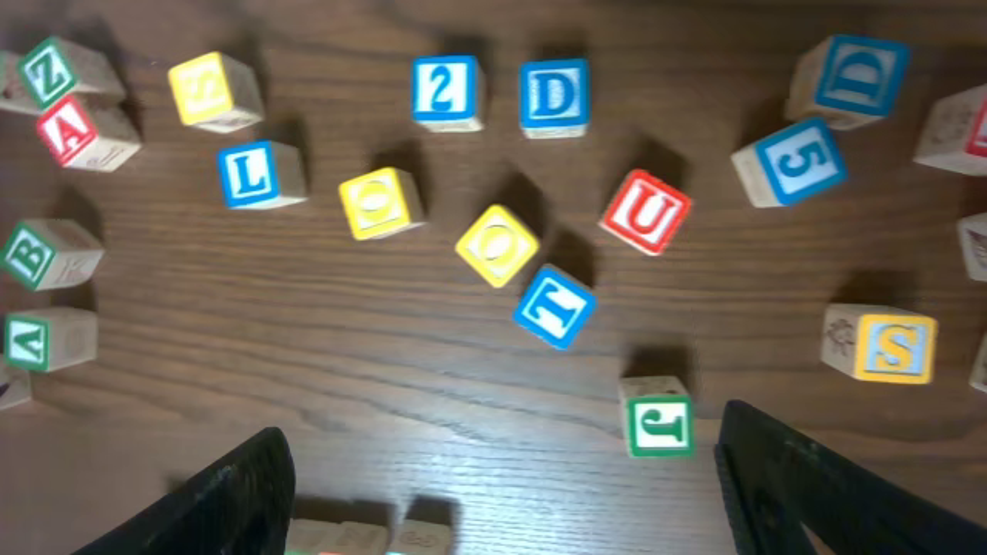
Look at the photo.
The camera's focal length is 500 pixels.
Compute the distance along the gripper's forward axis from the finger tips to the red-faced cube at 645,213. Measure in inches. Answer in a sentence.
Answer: Depth-wise, along the approach, the red-faced cube at 645,213 lies in front of the fingers by 5.8 in.
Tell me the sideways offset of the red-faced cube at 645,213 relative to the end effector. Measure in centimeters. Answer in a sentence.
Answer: Compared with the fingertips, the red-faced cube at 645,213 sits off to the side by 7.1 cm right.
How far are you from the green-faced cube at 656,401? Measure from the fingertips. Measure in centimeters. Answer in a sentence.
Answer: The separation between the fingertips and the green-faced cube at 656,401 measures 16.4 cm.
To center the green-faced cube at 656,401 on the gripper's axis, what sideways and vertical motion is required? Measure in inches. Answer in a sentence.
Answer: In the end effector's frame, pointing the fingers straight at the green-faced cube at 656,401 calls for a shift of 3.1 in right and 3.2 in down.
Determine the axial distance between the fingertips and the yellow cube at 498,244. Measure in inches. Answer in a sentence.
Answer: Along the gripper's pointing direction, the yellow cube at 498,244 lies ahead of the fingertips by 6.0 in.
